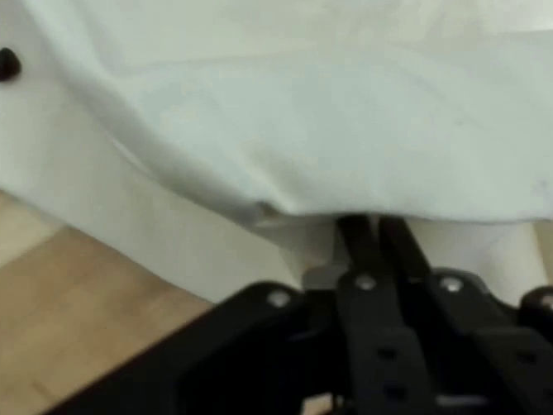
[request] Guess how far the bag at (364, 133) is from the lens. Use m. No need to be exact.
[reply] Roughly 0.17 m.
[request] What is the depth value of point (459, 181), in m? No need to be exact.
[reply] Roughly 0.17 m.
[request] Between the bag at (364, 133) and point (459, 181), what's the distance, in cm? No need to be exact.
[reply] Roughly 3 cm.
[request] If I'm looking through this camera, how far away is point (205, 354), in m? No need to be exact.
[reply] Roughly 0.10 m.
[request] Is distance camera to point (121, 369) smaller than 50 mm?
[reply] Nope.
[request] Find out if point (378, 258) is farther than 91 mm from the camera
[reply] Yep.
